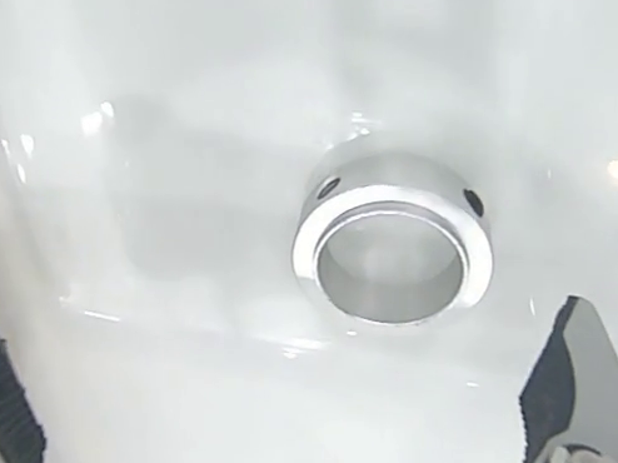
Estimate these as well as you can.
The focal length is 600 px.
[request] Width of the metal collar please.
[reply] Around 4.8 cm
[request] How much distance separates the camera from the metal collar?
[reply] Around 15.8 cm
